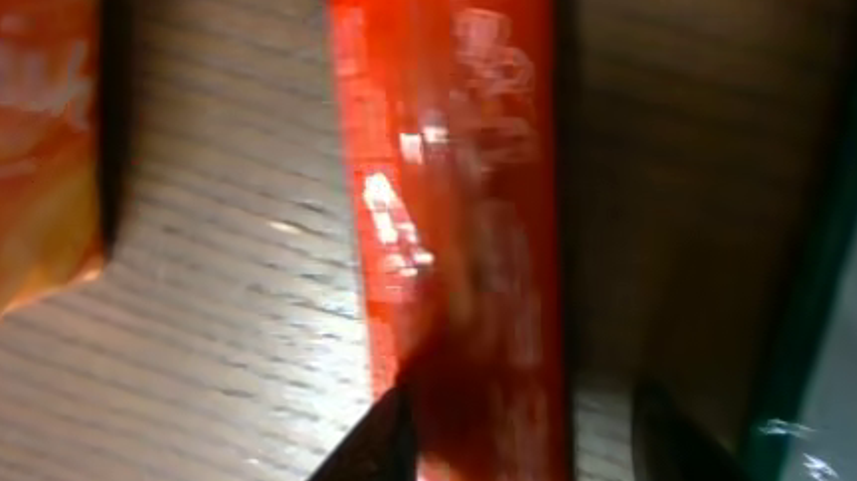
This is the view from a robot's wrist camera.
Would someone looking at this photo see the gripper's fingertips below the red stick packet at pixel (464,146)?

yes

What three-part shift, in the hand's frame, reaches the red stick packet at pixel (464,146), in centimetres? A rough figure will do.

left by 1 centimeter / up by 4 centimeters / forward by 1 centimeter

